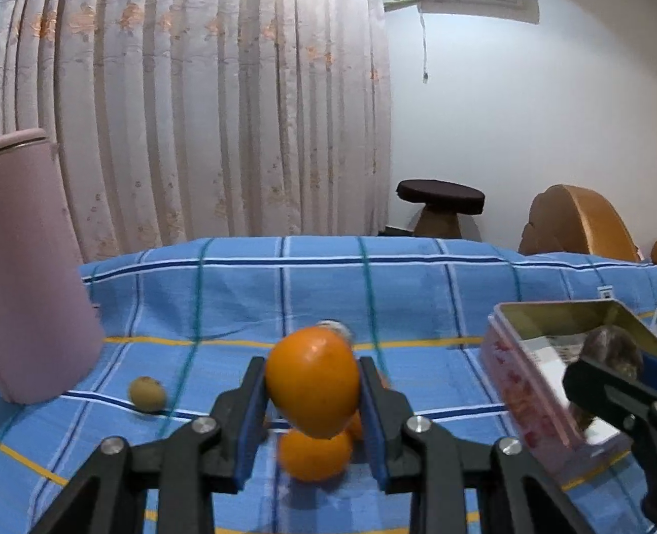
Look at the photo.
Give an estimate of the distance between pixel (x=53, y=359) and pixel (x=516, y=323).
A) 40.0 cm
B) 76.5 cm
A) 40.0 cm
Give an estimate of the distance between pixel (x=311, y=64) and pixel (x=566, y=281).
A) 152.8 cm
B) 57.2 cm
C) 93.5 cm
A) 152.8 cm
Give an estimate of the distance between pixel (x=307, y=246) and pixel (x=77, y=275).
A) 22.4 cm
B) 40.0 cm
A) 22.4 cm
